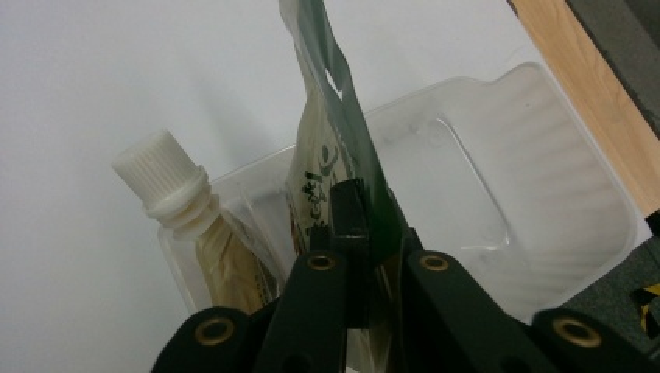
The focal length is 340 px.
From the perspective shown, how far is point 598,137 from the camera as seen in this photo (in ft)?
1.092

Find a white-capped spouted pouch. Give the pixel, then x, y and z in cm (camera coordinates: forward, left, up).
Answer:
[167, 182], at (8.7, 4.2, 0.1)

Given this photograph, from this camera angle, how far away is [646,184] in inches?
12.90

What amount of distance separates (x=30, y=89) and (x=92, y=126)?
5.3 cm

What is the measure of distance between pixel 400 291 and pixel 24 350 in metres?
0.261

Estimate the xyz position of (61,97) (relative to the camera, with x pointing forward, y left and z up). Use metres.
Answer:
(0.249, 0.198, 0.066)

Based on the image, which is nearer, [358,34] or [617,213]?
[617,213]

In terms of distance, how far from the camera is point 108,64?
259 millimetres

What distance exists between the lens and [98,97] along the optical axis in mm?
252

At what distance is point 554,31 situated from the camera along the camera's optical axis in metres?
0.352

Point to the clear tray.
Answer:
(537,156)

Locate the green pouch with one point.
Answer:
(327, 117)

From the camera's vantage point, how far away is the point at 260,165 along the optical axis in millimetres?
258

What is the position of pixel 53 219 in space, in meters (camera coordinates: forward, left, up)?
(0.230, 0.189, -0.023)

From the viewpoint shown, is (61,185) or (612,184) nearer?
(612,184)

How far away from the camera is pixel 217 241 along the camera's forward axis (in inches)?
3.99

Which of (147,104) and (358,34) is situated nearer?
(147,104)

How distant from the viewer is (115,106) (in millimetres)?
253

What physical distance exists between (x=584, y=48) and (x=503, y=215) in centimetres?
22.5

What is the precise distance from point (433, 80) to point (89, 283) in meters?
0.305
